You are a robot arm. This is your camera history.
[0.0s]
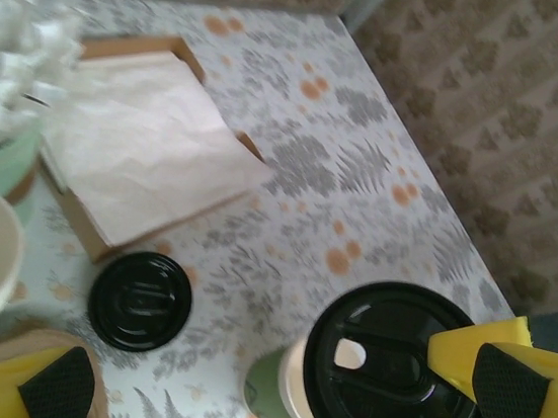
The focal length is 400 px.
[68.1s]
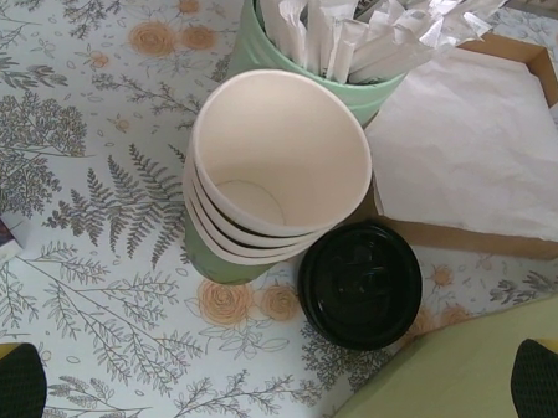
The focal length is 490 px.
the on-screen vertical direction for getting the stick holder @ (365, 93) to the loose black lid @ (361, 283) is down
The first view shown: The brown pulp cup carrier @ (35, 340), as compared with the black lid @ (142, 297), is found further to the left in the image.
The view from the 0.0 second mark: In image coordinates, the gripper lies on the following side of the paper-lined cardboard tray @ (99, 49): right.
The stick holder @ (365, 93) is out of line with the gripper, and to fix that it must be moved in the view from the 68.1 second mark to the left.
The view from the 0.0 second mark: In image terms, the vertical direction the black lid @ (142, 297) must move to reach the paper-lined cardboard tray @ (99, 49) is up.
